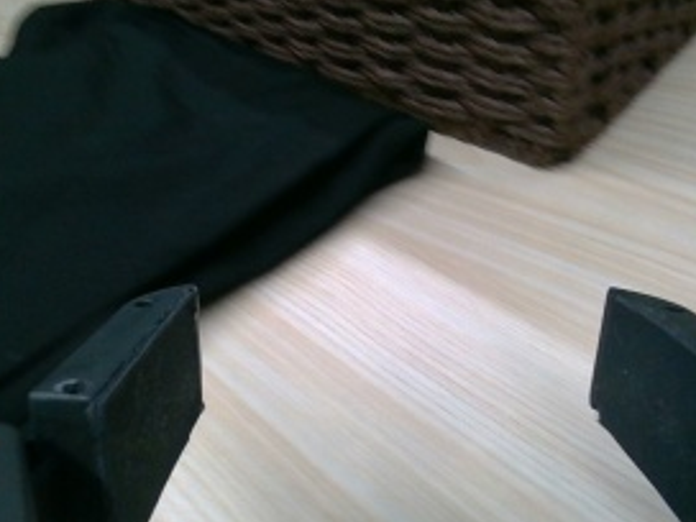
<question>Say how much deeper the surface at (x=249, y=6) sits than the surface at (x=165, y=118).</question>
<answer>6.2 cm</answer>
<question>distance the surface at (x=479, y=29) and the surface at (x=387, y=272)</question>
<answer>9.2 cm</answer>
<question>At what distance from the camera does the surface at (x=426, y=505) appear?</question>
<answer>12.8 cm</answer>
<question>How far off is the surface at (x=244, y=318) from whoever took this picture?</question>
<answer>17.8 cm</answer>
<question>Camera distance of the surface at (x=387, y=272)?</question>
<answer>18.4 cm</answer>
<question>How far apart, point to point, are the surface at (x=426, y=505) and the surface at (x=684, y=428)?</question>
<answer>6.8 cm</answer>
<question>Estimate the camera's range to the surface at (x=684, y=428).</question>
<answer>7.7 cm</answer>
<question>What's the camera depth reading for the surface at (x=479, y=29)?</question>
<answer>19.7 cm</answer>
